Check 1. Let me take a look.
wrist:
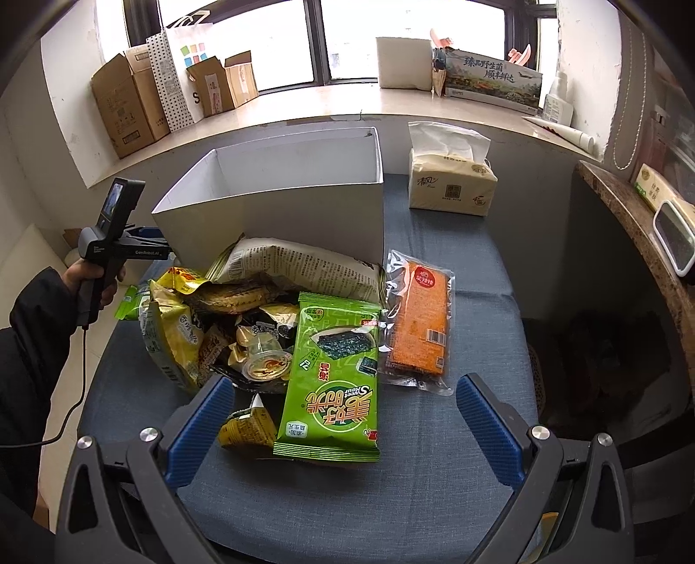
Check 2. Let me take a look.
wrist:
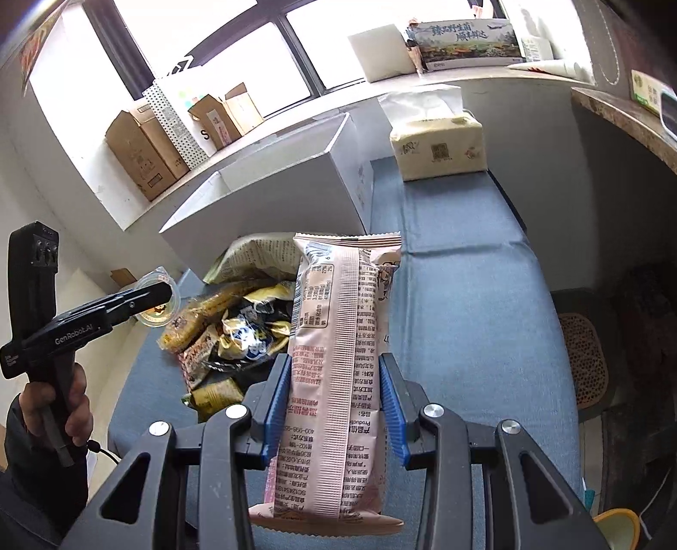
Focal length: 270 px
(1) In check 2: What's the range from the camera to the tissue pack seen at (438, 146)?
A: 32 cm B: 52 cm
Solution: A
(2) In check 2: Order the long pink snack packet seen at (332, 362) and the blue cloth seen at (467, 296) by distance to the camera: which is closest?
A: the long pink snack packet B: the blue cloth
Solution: A
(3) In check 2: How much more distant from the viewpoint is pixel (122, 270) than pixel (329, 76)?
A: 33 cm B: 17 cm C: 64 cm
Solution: B
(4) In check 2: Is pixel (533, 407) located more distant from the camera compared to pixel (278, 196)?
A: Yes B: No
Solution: B
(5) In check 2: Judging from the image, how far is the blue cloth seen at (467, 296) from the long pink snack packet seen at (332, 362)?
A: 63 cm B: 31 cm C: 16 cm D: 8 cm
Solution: C
